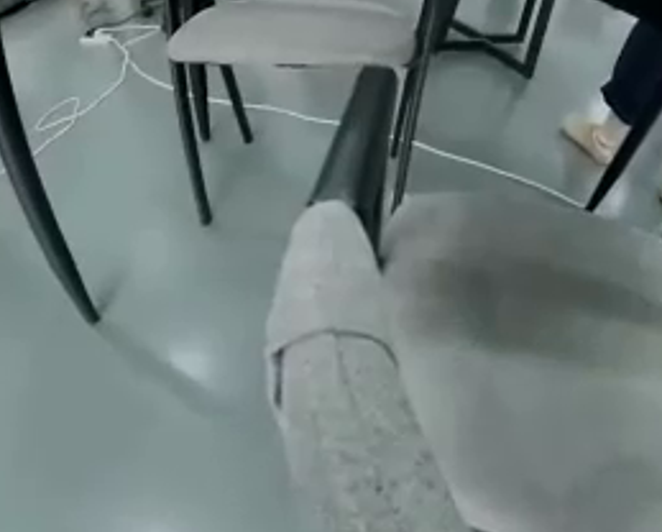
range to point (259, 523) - 59.1 cm
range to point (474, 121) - 135.2 cm
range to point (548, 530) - 20.7 cm
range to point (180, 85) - 80.9 cm
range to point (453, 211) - 38.4 cm
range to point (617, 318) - 30.5 cm
